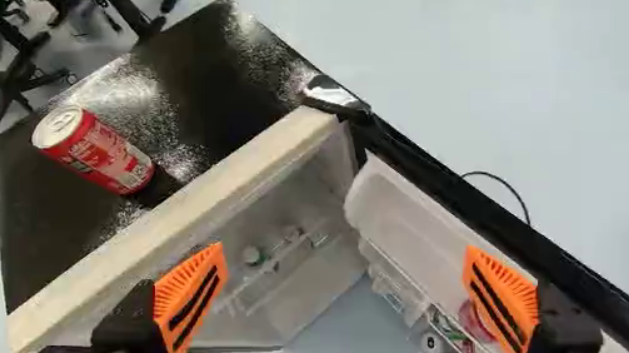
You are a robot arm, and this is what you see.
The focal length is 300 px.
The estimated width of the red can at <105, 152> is sixty millimetres.
